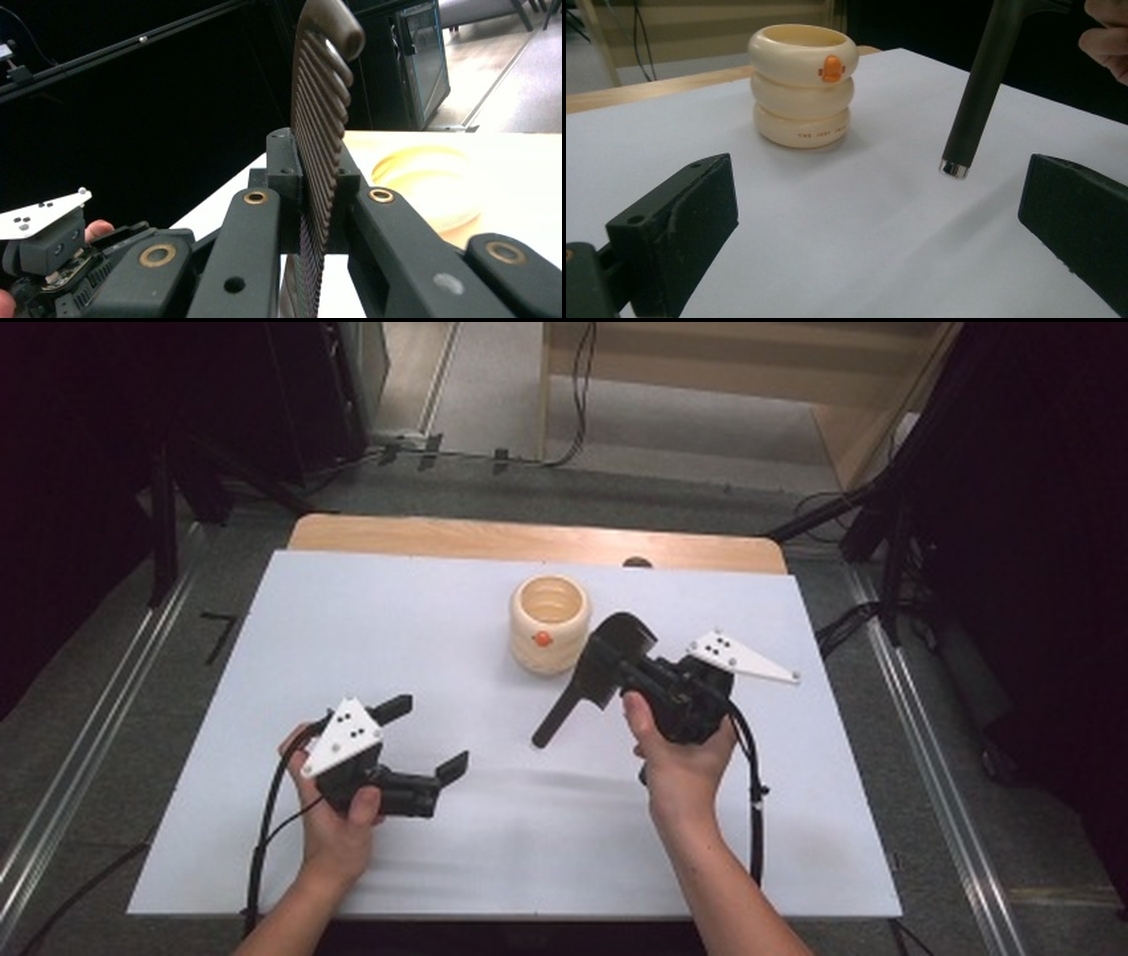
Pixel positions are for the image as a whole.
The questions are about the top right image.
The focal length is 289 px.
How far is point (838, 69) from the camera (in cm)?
24.2
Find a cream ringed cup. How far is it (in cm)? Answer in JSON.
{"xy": [804, 86], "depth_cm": 24.9}
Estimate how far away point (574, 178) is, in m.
0.226
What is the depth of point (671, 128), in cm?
29.6
